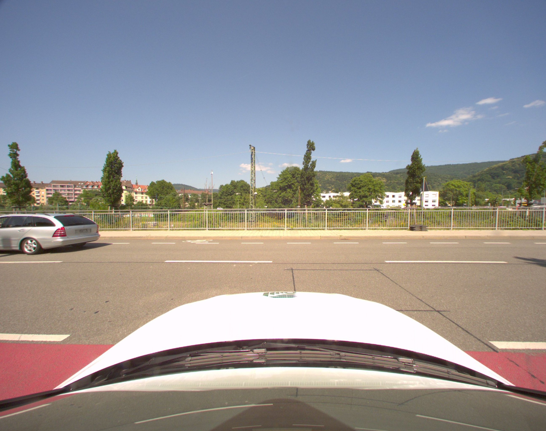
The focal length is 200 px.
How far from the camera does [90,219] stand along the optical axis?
7.50 metres

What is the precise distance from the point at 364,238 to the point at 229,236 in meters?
6.71

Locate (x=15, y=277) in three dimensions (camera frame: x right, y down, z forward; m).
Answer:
(-5.52, 1.33, 4.32)

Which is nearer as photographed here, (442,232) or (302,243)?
(302,243)

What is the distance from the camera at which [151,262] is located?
17.5 feet

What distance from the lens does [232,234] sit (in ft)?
34.8

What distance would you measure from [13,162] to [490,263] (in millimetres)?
26303

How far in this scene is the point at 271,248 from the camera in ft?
23.7

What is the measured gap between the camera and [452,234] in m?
10.0

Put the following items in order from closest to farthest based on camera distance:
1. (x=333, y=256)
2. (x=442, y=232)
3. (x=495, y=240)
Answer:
(x=333, y=256), (x=495, y=240), (x=442, y=232)

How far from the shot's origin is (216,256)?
594 cm

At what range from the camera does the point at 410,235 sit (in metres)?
10.1

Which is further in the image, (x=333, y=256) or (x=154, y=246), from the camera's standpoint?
(x=154, y=246)

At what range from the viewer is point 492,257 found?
5.58 meters

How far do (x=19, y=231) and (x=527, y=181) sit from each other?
2572cm

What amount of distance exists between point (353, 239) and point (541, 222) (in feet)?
39.5

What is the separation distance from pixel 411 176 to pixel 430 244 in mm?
7590

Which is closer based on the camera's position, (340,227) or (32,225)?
(32,225)

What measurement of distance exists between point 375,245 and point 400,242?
1.54 metres

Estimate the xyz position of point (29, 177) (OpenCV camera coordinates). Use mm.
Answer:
(-18314, -2675, 15134)

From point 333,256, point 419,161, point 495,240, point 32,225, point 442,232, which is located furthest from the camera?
point 419,161

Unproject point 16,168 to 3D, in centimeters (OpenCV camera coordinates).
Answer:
(-1878, -328, 1476)

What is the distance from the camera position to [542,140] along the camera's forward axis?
509 inches
